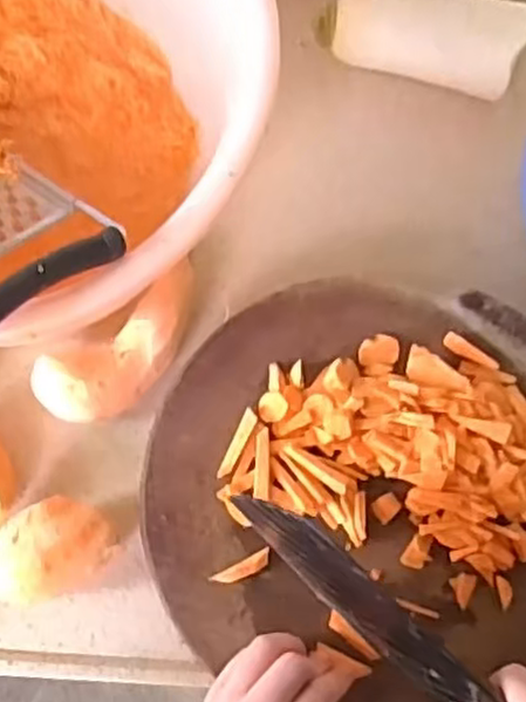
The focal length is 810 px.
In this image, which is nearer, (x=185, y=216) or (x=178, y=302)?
(x=185, y=216)

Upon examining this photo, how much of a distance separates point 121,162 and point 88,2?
0.13 metres

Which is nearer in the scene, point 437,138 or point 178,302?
point 178,302

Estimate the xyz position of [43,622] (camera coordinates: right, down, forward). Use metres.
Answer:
(-0.144, 0.178, 0.497)

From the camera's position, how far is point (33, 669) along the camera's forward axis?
480 millimetres

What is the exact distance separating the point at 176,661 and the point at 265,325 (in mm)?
228

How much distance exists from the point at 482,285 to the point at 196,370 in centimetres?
21.9

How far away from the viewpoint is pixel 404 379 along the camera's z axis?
1.705ft

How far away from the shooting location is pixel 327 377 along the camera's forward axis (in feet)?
1.71

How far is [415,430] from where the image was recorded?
0.50 meters

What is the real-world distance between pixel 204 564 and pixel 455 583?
154mm

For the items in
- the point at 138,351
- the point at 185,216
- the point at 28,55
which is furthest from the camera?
the point at 28,55

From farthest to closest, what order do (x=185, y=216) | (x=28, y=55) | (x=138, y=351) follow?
(x=28, y=55) → (x=138, y=351) → (x=185, y=216)

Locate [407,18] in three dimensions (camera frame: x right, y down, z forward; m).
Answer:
(0.097, -0.222, 0.622)

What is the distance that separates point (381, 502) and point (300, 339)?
12.0 cm

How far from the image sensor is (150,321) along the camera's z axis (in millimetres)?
528

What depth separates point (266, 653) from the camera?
16.70 inches

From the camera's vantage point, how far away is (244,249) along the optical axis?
23.61 inches

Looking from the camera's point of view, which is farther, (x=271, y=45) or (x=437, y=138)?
(x=437, y=138)

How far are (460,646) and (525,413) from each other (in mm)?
152

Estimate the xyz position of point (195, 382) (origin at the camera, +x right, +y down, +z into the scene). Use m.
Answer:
(-0.044, 0.022, 0.523)

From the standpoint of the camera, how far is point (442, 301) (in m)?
0.56

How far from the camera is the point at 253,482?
0.49 m
